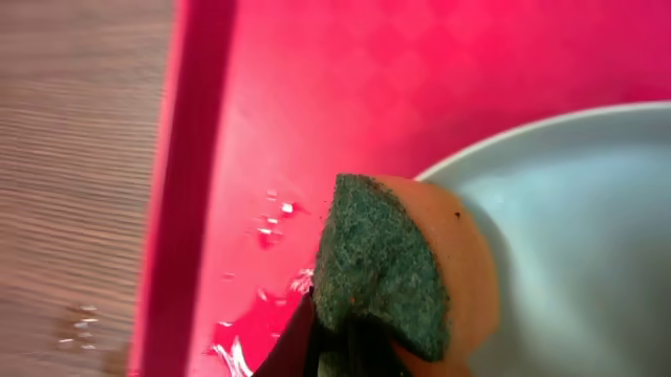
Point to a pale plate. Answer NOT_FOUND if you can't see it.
<587, 241>
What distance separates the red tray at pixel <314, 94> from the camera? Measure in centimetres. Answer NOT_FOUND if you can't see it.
12.0 cm
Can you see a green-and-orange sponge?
Yes
